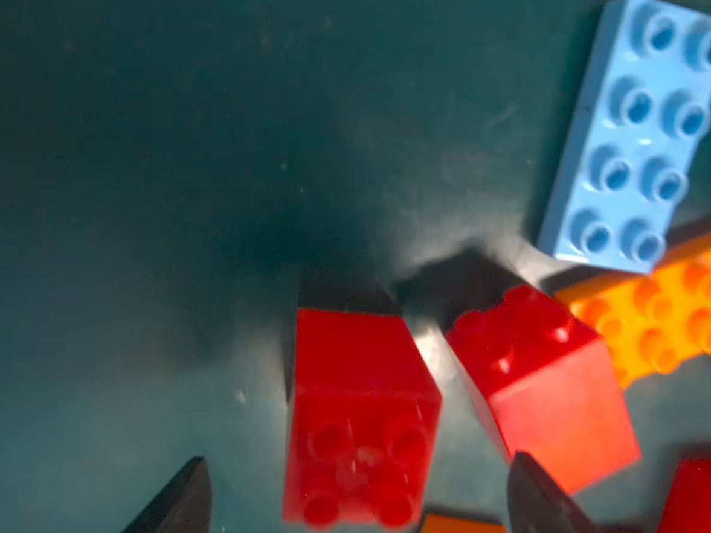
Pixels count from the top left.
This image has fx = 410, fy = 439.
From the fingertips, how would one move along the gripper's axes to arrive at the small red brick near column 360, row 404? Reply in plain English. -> The gripper-frame move from the fingertips to the small red brick near column 360, row 404 is 0.0 cm right, 1.7 cm up and 0.1 cm back.
